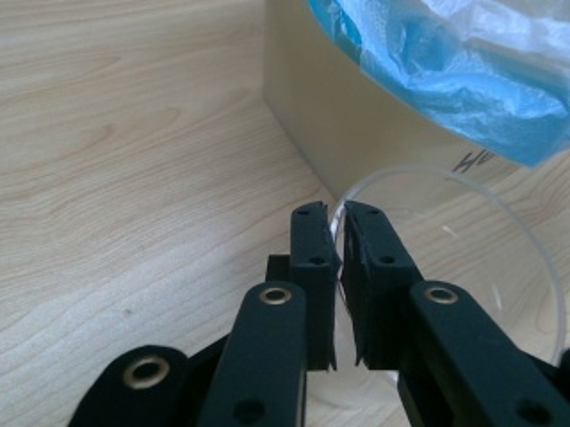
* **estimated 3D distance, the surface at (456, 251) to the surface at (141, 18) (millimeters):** 280
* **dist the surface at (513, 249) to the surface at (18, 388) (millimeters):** 259
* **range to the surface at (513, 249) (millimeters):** 227
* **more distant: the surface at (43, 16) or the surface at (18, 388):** surface at (43, 16)
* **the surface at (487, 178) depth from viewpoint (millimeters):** 242
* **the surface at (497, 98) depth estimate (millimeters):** 104
